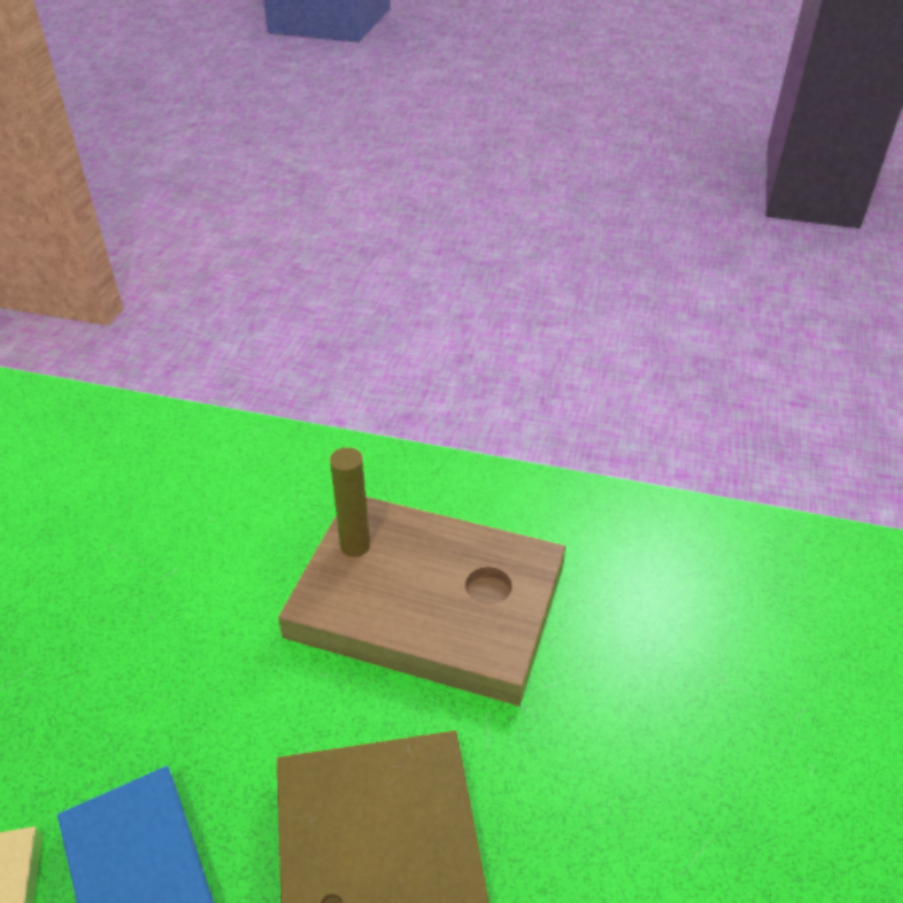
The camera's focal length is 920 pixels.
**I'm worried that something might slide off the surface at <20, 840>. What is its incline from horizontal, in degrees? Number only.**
0

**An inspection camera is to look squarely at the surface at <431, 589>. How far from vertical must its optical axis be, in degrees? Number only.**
0

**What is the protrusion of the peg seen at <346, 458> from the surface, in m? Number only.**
0.059

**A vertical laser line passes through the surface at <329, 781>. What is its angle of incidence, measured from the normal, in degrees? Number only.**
0

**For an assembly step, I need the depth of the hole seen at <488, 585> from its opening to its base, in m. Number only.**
0.008

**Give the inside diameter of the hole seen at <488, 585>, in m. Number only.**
0.022

